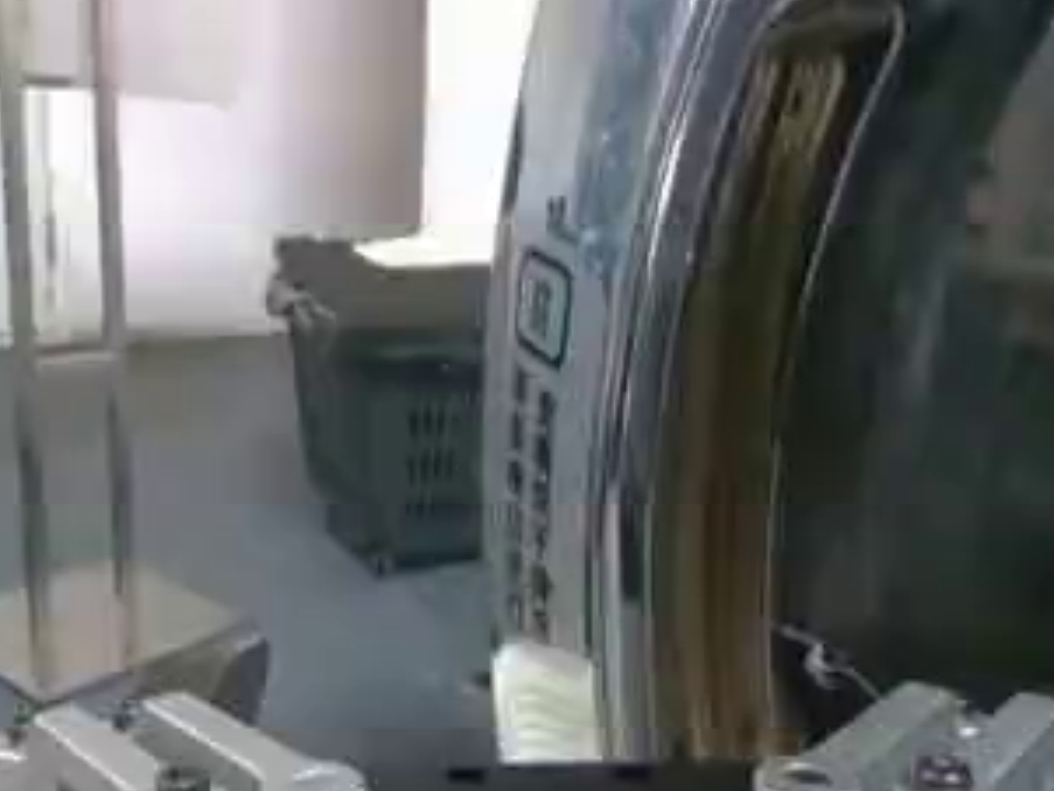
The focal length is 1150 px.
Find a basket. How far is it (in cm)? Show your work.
Pixel: (386, 327)
Edge pixels: (370, 565), (378, 267)
Apparent span = √((378 - 370)² + (565 - 267)²) = 298 px
Physical span ≈ 42.5 cm
Distance from the camera = focal length · physical span / apparent span = 1150 · 42.5 / 298 = 164.0 cm
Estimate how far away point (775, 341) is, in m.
0.214
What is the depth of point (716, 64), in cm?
18.2
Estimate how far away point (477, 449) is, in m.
1.635
